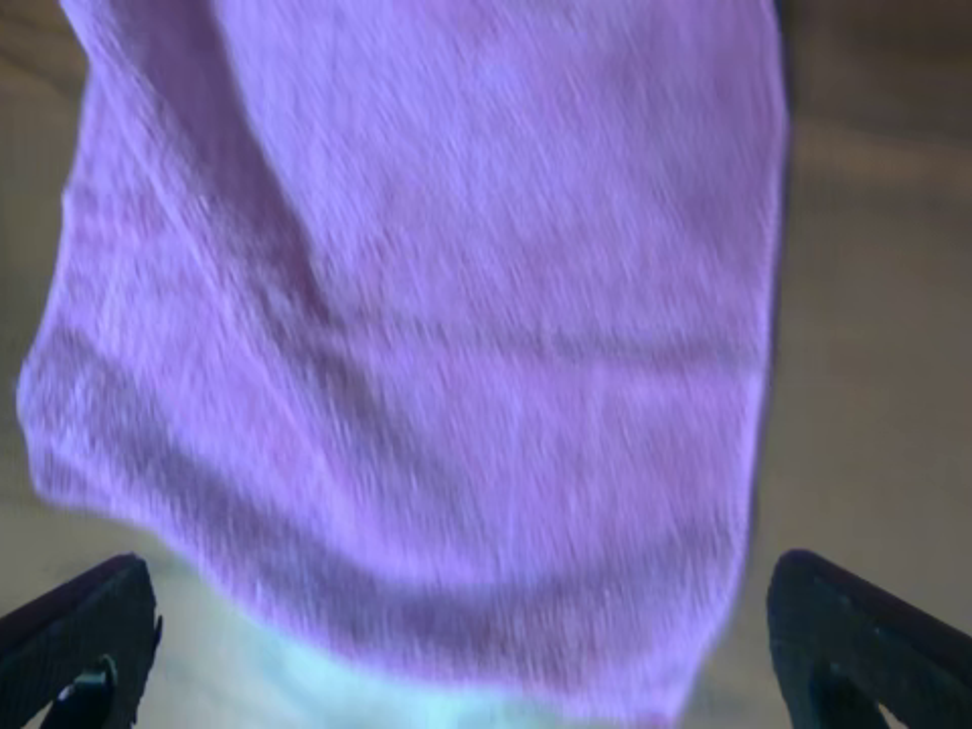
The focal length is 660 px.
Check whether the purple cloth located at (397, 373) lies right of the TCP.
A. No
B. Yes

A

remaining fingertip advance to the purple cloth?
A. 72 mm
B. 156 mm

B

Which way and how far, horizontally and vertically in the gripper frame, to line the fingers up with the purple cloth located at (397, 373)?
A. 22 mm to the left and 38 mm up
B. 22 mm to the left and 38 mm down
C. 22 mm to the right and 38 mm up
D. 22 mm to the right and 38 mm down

B

